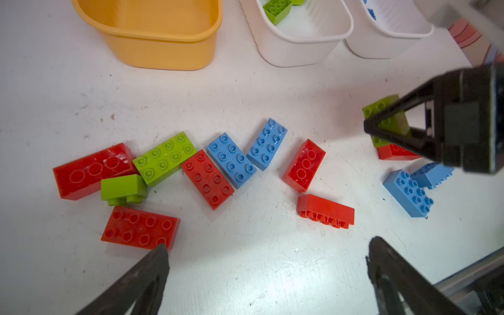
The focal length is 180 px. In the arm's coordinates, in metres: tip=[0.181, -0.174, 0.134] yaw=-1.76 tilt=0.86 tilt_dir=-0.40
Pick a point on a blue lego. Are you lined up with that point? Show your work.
Blue lego: pixel (261, 153)
Where the gripper would land if lowered straight down: (226, 241)
Offset right in the image ≈ 0.040 m
Offset up in the image ≈ 0.099 m
Image right, in the arm's axes = (cos(yaw), sin(yaw)) = (cos(-1.76), sin(-1.76)) = (-0.188, -0.982)
Image up, in the arm's axes = (-sin(yaw), cos(yaw)) = (0.982, -0.188)
Move = offset right × image right + offset up × image up = 0.040 × (-0.188, -0.982) + 0.099 × (0.982, -0.188) = (0.090, -0.058) m
New position = tip + move = (0.181, -0.174) + (0.090, -0.058) = (0.271, -0.232) m
Length of the move = √(0.090² + (-0.058)²) = 0.107 m
Lined up (within 0.02 m)? 0.107 ≥ 0.02, so no
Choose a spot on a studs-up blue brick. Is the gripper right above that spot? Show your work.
Studs-up blue brick: pixel (401, 186)
Where the gripper would land if lowered straight down: (226, 241)
Offset right in the image ≈ 0.256 m
Offset up in the image ≈ 0.065 m
Image right, in the arm's axes = (cos(yaw), sin(yaw)) = (cos(-1.76), sin(-1.76)) = (-0.188, -0.982)
Image up, in the arm's axes = (-sin(yaw), cos(yaw)) = (0.982, -0.188)
Move = offset right × image right + offset up × image up = 0.256 × (-0.188, -0.982) + 0.065 × (0.982, -0.188) = (0.016, -0.264) m
New position = tip + move = (0.181, -0.174) + (0.016, -0.264) = (0.197, -0.438) m
Length of the move = √(0.016² + (-0.264)²) = 0.264 m
Lined up (within 0.02 m)? 0.264 ≥ 0.02, so no
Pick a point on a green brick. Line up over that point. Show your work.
Green brick: pixel (160, 162)
Where the gripper would land if lowered straight down: (226, 241)
Offset right in the image ≈ -0.081 m
Offset up in the image ≈ 0.080 m
Image right, in the arm's axes = (cos(yaw), sin(yaw)) = (cos(-1.76), sin(-1.76)) = (-0.188, -0.982)
Image up, in the arm's axes = (-sin(yaw), cos(yaw)) = (0.982, -0.188)
Move = offset right × image right + offset up × image up = -0.081 × (-0.188, -0.982) + 0.080 × (0.982, -0.188) = (0.094, 0.065) m
New position = tip + move = (0.181, -0.174) + (0.094, 0.065) = (0.275, -0.109) m
Length of the move = √(0.094² + 0.065²) = 0.114 m
Lined up before moving (within 0.02 m)? 0.114 ≥ 0.02, so no
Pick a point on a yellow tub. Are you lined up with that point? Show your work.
Yellow tub: pixel (158, 34)
Where the gripper would land if lowered straight down: (226, 241)
Offset right in the image ≈ -0.093 m
Offset up in the image ≈ 0.207 m
Image right, in the arm's axes = (cos(yaw), sin(yaw)) = (cos(-1.76), sin(-1.76)) = (-0.188, -0.982)
Image up, in the arm's axes = (-sin(yaw), cos(yaw)) = (0.982, -0.188)
Move = offset right × image right + offset up × image up = -0.093 × (-0.188, -0.982) + 0.207 × (0.982, -0.188) = (0.221, 0.052) m
New position = tip + move = (0.181, -0.174) + (0.221, 0.052) = (0.402, -0.122) m
Length of the move = √(0.221² + 0.052²) = 0.227 m
Lined up (within 0.02 m)? 0.227 ≥ 0.02, so no
